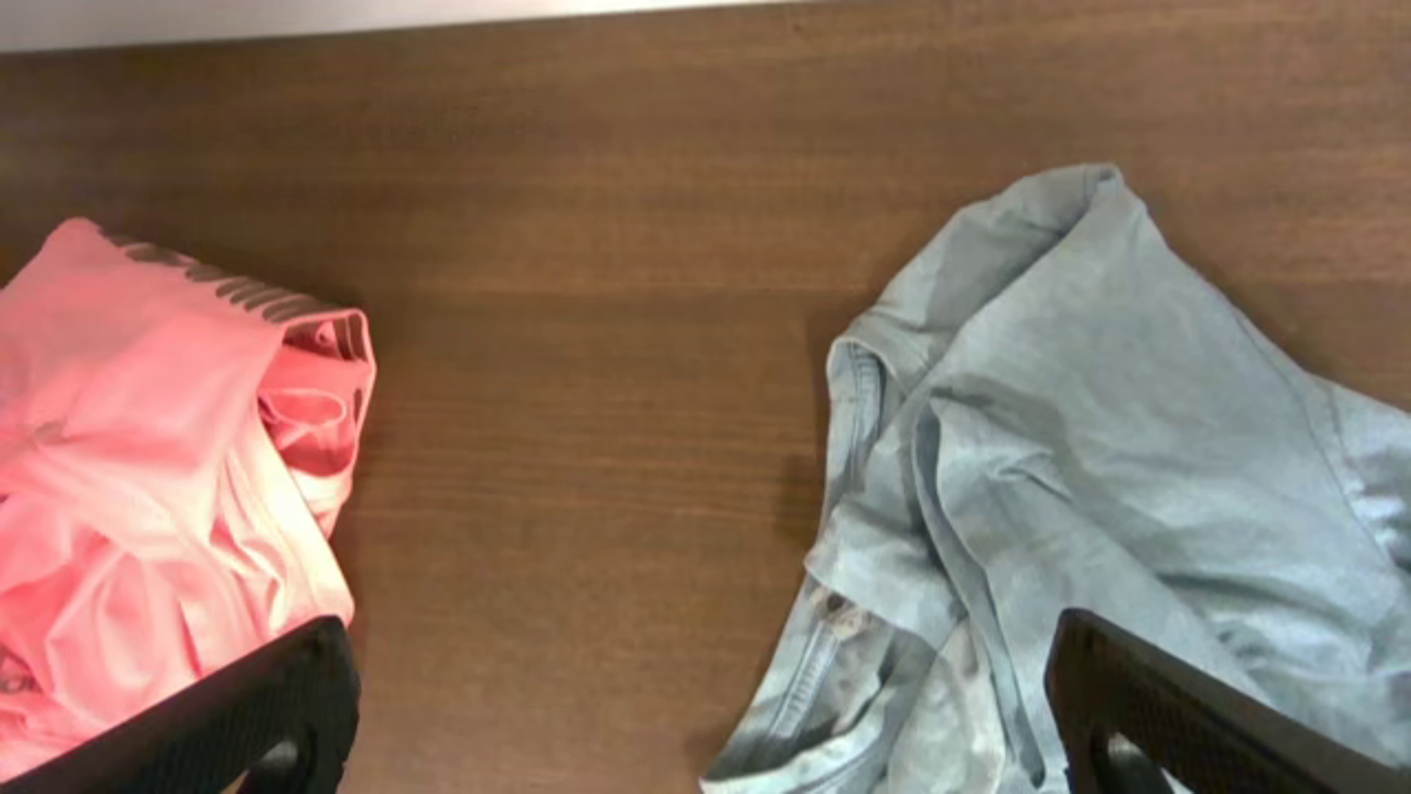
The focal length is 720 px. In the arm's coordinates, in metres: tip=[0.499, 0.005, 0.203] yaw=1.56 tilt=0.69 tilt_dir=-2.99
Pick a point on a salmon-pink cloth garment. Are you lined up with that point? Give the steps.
Salmon-pink cloth garment: at (188, 373)
Going straight down, the gripper lands at: (770, 592)
Error right in the picture ≈ -0.229 m
Error up in the picture ≈ 0.083 m
Picture right, in the arm's axes = (cos(yaw), sin(yaw)) = (cos(1.56), sin(1.56)) = (0.011, 1.000)
Picture up, in the arm's axes = (-sin(yaw), cos(yaw)) = (-1.000, 0.011)
Move = error right × picture right + error up × picture up = -0.229 × (0.011, 1.000) + 0.083 × (-1.000, 0.011) = (-0.086, -0.228) m
Goal = tip + move = (0.499, 0.005) + (-0.086, -0.228) = (0.413, -0.223) m
Distance to move = √((-0.086)² + (-0.228)²) = 0.244 m
Lined up (within 0.02 m)? 0.244 ≥ 0.02, so no
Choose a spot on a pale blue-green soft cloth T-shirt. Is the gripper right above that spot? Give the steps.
Pale blue-green soft cloth T-shirt: at (1094, 459)
Going straight down, the gripper lands at: (770, 592)
Error right in the picture ≈ 0.127 m
Error up in the picture ≈ 0.052 m
Picture right, in the arm's axes = (cos(yaw), sin(yaw)) = (cos(1.56), sin(1.56)) = (0.011, 1.000)
Picture up, in the arm's axes = (-sin(yaw), cos(yaw)) = (-1.000, 0.011)
Move = error right × picture right + error up × picture up = 0.127 × (0.011, 1.000) + 0.052 × (-1.000, 0.011) = (-0.051, 0.128) m
Goal = tip + move = (0.499, 0.005) + (-0.051, 0.128) = (0.448, 0.133) m
Distance to move = √((-0.051)² + 0.128²) = 0.138 m
Lined up (within 0.02 m)? 0.138 ≥ 0.02, so no
